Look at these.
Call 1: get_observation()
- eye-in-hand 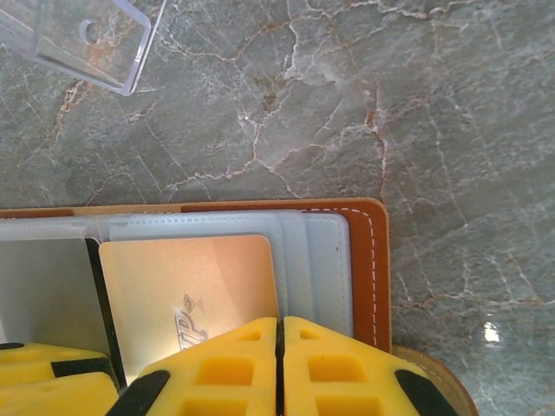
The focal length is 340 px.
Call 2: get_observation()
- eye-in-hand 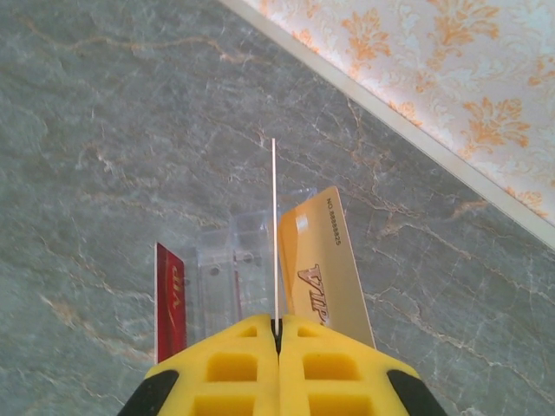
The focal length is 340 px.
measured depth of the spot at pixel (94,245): 267 mm
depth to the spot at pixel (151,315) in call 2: 247 mm
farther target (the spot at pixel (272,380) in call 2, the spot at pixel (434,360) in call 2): The spot at pixel (434,360) in call 2
